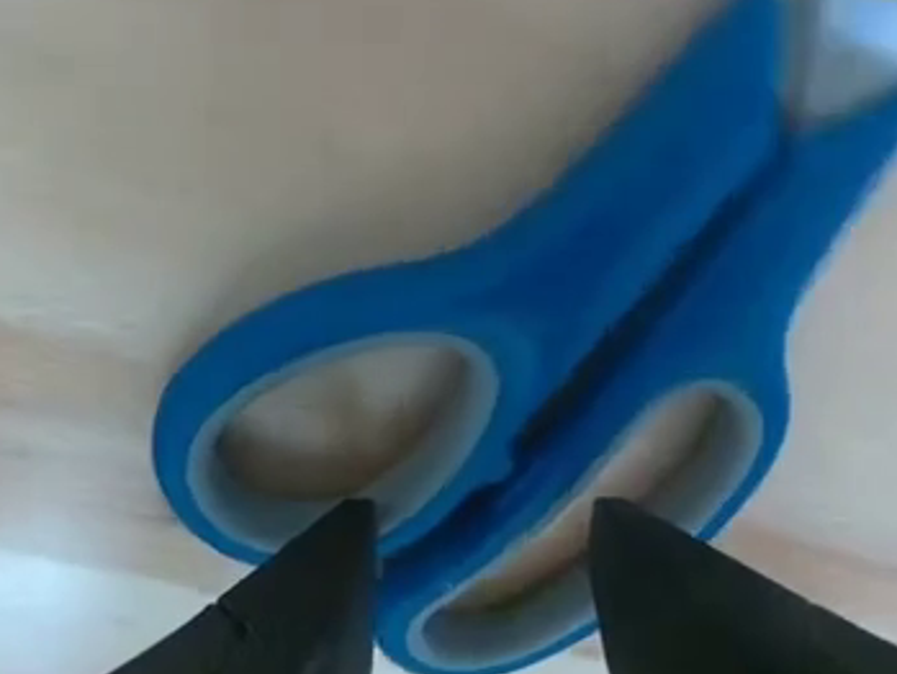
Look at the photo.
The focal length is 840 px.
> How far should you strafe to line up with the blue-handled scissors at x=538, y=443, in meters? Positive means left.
-0.007
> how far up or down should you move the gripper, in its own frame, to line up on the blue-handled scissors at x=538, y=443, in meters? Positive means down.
-0.011
